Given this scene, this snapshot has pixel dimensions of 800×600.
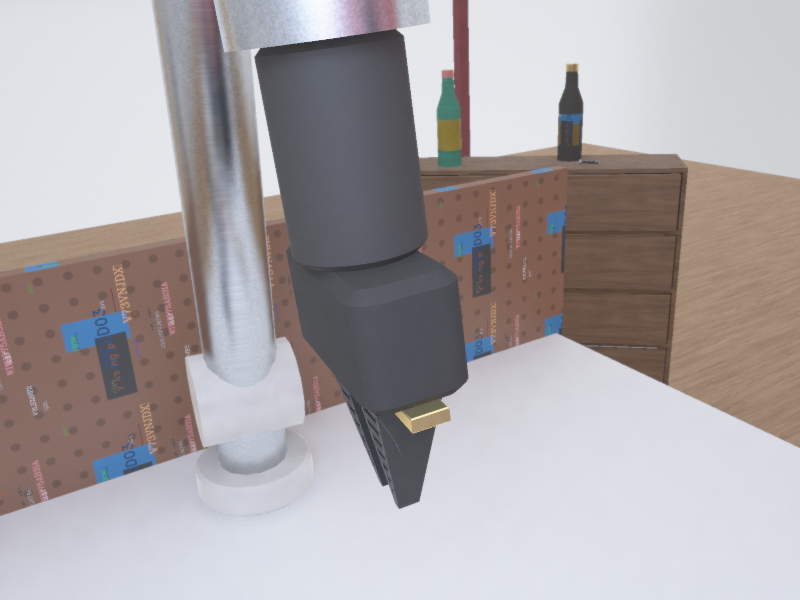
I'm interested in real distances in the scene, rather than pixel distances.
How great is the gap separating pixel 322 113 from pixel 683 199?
1.664 m

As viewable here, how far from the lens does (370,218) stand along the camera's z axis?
25.9cm

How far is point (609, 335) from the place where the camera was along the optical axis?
189.5 centimetres

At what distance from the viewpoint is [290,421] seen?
2.508 ft

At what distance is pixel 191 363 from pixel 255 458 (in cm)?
11.9

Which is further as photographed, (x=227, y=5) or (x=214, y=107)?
(x=214, y=107)

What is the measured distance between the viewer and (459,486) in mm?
791

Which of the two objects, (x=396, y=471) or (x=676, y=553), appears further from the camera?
(x=676, y=553)

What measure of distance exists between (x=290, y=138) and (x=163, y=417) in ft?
2.178

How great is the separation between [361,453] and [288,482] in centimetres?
11.9

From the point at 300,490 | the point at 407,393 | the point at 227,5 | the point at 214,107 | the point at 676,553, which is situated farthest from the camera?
the point at 300,490

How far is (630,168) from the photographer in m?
1.748

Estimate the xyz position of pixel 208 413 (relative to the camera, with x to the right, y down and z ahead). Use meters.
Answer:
(-0.184, 0.109, 0.718)

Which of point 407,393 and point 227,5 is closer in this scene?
point 227,5

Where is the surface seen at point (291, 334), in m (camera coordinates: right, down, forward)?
(-0.131, 0.042, 0.902)

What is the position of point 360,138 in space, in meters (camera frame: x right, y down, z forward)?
(-0.013, -0.054, 0.250)

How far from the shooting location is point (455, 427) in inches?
35.52

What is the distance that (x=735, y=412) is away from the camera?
2153 mm

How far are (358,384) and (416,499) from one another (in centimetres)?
8.4

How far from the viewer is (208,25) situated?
1.852ft

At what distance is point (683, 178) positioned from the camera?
1732 mm

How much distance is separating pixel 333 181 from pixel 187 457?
693mm

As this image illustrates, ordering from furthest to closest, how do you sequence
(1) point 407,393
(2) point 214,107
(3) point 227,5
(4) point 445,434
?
1. (4) point 445,434
2. (2) point 214,107
3. (1) point 407,393
4. (3) point 227,5
